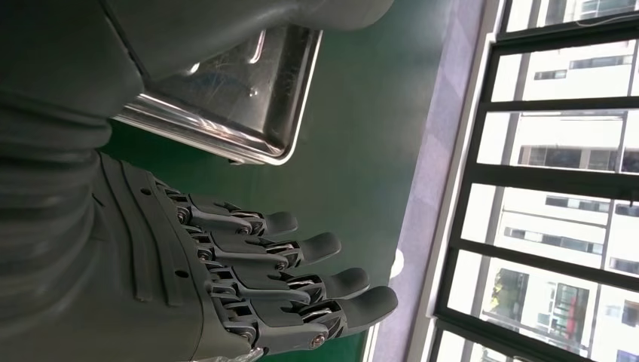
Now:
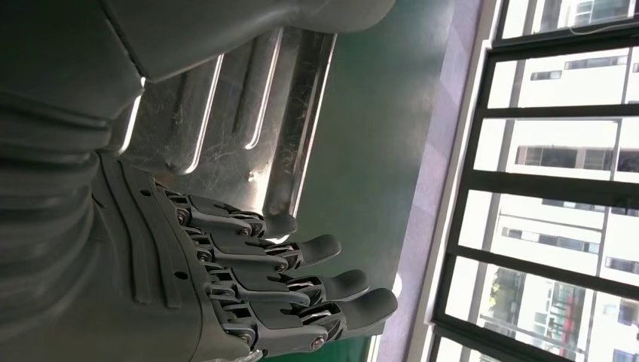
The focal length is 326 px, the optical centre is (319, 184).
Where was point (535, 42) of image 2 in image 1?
[540, 35]
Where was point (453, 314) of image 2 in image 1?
[455, 307]
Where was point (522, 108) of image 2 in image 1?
[527, 102]
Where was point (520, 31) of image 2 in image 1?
[525, 25]
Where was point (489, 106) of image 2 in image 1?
[493, 100]
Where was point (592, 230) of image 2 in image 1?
[596, 226]
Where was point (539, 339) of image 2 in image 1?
[543, 336]
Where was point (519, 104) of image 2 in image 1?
[524, 97]
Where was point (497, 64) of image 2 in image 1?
[501, 57]
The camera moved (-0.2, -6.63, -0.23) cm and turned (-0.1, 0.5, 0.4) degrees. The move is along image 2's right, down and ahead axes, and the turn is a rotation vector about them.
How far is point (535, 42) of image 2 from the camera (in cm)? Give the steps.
Same point in image 1: (540, 35)
Lens distortion: small
Corrected for the turn = (540, 35) rotated by (0.1, -0.5, -0.4) degrees = (535, 34)
Parallax in y = 34 − 42 = -8 px, too small to triangulate
Depth ≈ 258.3 cm
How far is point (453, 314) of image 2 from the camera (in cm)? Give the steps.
Same point in image 1: (455, 307)
Lens distortion: small
Corrected for the turn = (455, 307) rotated by (0.1, -0.5, -0.4) degrees = (452, 305)
Parallax in y = 305 − 314 = -9 px, too small to triangulate
Depth ≈ 259.9 cm
